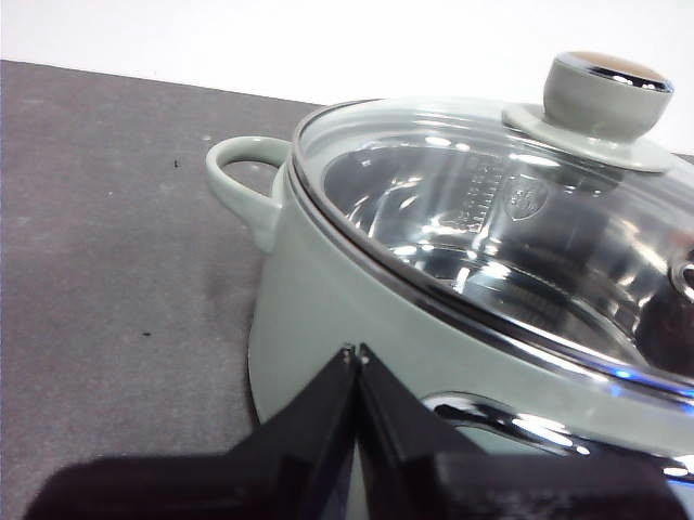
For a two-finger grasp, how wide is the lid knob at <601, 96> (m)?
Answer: 0.043 metres
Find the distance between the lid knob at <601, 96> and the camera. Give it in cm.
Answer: 18.0 centimetres
